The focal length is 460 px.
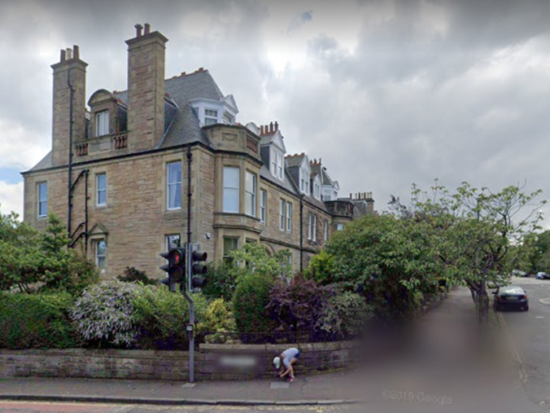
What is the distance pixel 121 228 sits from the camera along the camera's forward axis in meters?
22.1

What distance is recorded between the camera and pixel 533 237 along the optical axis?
1355 centimetres

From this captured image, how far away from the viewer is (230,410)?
30.2 ft

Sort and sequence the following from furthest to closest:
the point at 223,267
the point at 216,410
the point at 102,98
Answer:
1. the point at 102,98
2. the point at 223,267
3. the point at 216,410

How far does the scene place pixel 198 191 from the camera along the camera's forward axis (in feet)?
67.5

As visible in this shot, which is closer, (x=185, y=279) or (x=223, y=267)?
(x=185, y=279)

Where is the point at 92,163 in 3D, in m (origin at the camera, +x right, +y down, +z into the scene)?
(-9.24, -2.18, 23.27)

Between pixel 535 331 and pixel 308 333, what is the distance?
12466 millimetres

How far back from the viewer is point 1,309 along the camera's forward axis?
1234cm

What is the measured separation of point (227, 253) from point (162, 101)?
798 cm

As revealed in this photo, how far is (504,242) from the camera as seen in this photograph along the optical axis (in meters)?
13.8

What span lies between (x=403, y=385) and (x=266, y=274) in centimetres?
460

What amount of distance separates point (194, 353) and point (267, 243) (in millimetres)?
15547

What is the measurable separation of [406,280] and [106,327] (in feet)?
28.2

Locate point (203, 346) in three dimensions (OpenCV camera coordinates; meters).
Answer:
(-1.75, 3.44, 11.31)

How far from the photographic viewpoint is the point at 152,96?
21.9m

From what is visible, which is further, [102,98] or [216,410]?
[102,98]

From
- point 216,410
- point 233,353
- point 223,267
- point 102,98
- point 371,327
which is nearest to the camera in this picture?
point 216,410

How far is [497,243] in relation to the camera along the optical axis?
14253 mm

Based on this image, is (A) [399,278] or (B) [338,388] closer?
(B) [338,388]

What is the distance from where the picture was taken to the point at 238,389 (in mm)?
10388

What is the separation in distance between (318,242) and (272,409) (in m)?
26.3

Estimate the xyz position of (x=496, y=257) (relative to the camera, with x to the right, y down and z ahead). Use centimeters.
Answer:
(695, 158, 1445)
